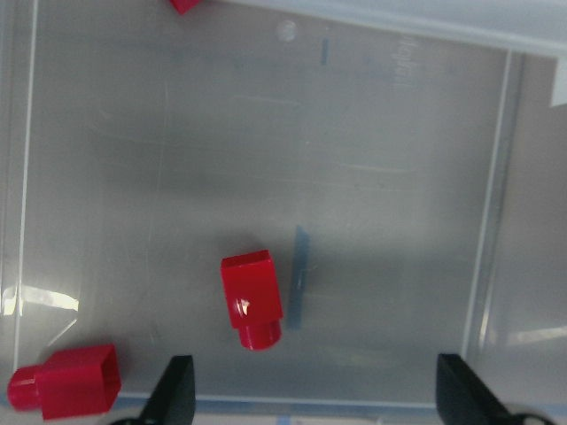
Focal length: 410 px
Pointing the fingers straight at the red block at pixel <77, 381> calls for a shift of 13 centimeters to the left and 5 centimeters down.
The axial distance from the jaws to the red block at pixel <77, 381> is 7 centimeters.
